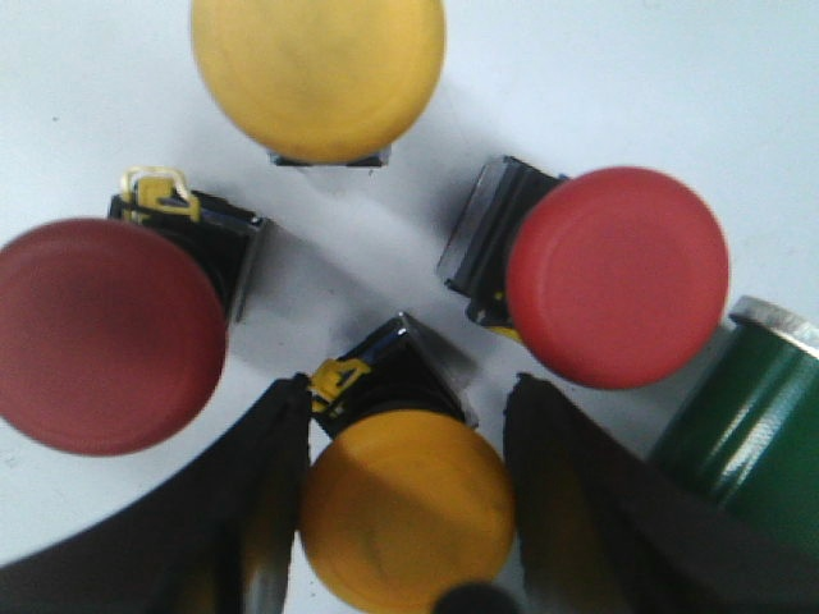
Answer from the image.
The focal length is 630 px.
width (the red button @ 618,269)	0.038 metres
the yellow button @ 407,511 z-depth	0.105 metres
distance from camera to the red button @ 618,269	0.105 metres
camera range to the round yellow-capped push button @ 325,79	0.095 metres
